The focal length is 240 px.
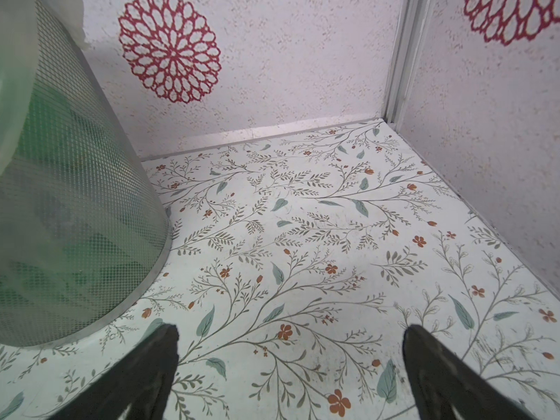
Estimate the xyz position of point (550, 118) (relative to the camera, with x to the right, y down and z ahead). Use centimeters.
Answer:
(32.7, -10.4, 26.3)

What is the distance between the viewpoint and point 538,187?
28.8cm

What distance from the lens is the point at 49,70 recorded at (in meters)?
0.18

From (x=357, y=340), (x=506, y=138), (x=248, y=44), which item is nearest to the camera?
(x=357, y=340)

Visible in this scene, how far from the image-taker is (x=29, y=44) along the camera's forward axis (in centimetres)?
15.5

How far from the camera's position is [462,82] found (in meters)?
0.37

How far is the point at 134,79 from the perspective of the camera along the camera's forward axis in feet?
1.51

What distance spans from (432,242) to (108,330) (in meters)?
0.41

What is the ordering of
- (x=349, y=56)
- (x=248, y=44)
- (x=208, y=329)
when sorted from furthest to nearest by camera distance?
(x=349, y=56) > (x=248, y=44) > (x=208, y=329)

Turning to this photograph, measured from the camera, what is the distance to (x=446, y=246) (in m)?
0.30

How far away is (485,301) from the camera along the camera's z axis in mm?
251

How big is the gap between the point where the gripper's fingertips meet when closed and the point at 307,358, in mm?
171

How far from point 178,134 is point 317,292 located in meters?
0.46

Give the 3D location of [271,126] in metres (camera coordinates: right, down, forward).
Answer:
(-0.020, -0.188, 0.561)

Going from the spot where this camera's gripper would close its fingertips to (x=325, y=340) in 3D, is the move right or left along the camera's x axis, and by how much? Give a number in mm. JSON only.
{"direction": "right", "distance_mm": 44}

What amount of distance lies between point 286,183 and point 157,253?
0.22 m

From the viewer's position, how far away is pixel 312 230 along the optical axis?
0.34 m

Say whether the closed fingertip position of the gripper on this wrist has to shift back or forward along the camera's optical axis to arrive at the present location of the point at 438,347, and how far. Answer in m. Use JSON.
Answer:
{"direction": "back", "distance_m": 0.020}

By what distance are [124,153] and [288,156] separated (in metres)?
0.28

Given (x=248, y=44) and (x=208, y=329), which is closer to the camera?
(x=208, y=329)

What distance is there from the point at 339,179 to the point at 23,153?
1.220ft

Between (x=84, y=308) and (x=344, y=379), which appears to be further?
(x=84, y=308)

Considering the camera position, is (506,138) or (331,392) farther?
(506,138)

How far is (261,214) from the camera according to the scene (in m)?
0.38

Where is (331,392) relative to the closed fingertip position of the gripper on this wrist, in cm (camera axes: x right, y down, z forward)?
(4.4, 10.9, 12.3)

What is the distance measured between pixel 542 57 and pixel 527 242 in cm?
22.5

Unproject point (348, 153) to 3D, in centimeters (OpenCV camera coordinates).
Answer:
(13.7, -10.7, 45.8)
